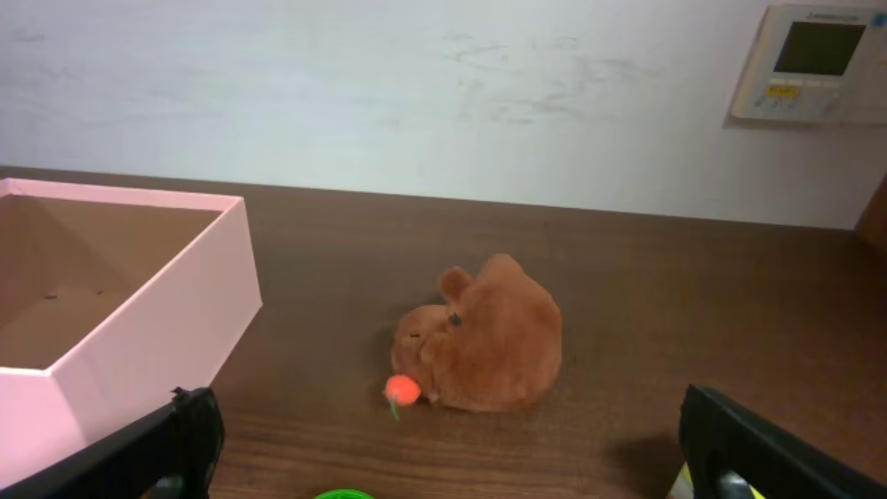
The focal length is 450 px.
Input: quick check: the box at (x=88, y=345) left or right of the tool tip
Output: left
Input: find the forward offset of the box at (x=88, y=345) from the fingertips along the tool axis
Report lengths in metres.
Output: 0.090 metres
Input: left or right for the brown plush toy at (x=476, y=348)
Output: right
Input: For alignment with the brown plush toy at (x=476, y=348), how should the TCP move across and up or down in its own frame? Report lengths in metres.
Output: right 0.022 metres, down 0.101 metres
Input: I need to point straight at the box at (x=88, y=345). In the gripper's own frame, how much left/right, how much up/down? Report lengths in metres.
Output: left 0.158 metres, down 0.052 metres
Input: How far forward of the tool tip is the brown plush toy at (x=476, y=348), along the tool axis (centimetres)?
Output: 15.5 centimetres
